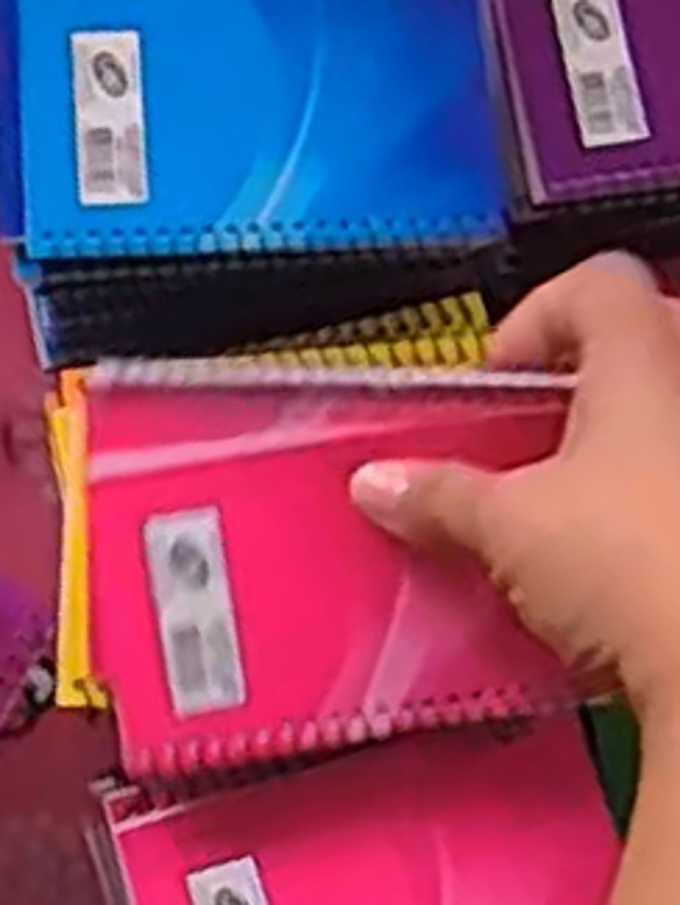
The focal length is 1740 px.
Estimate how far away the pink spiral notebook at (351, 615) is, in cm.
45.9
